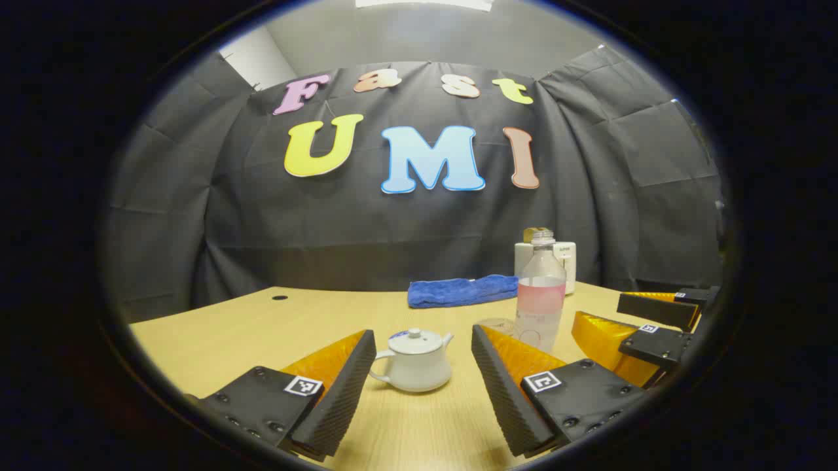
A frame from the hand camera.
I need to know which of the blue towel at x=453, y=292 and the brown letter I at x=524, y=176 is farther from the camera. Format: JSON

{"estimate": "brown letter I"}

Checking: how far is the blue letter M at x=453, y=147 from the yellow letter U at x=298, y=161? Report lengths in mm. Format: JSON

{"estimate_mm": 659}

